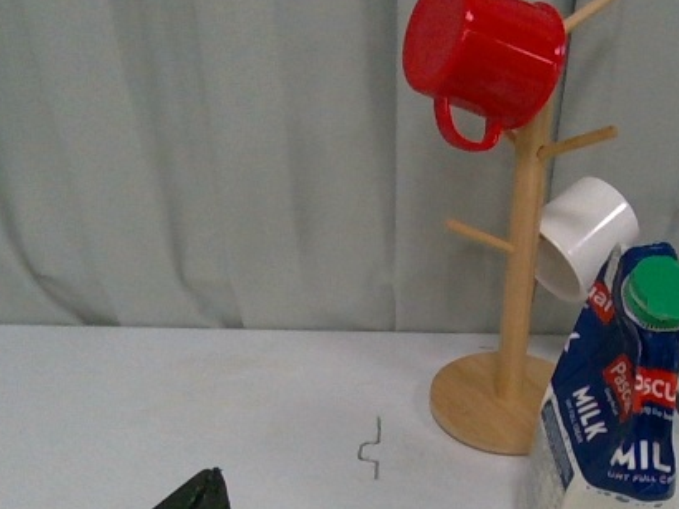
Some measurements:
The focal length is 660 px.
gripper advance to level with the cup @ x=482, y=48: 11.8 in
